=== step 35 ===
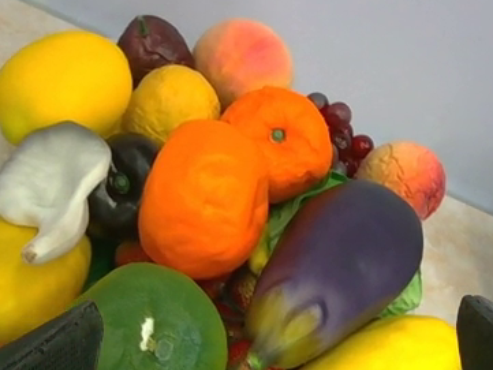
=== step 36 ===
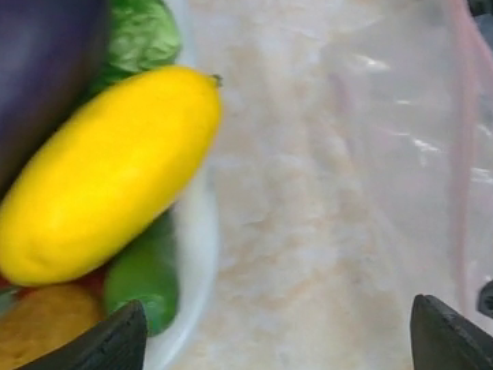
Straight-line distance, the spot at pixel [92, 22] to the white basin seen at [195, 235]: 10.5 centimetres.
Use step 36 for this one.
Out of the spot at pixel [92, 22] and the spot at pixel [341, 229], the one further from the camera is the spot at pixel [341, 229].
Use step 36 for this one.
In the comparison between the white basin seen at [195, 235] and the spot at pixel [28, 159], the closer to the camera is the spot at pixel [28, 159].
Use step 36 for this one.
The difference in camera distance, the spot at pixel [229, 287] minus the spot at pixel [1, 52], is 20.3 centimetres.
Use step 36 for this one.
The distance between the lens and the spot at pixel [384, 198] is 46.8 centimetres.
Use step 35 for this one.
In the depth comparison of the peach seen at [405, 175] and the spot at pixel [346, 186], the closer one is the spot at pixel [346, 186].
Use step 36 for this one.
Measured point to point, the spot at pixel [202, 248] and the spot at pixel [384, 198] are 22.6 centimetres apart.
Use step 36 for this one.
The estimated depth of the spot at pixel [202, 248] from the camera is 28.4 centimetres.
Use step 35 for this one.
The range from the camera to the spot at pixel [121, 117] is 37.6 centimetres.
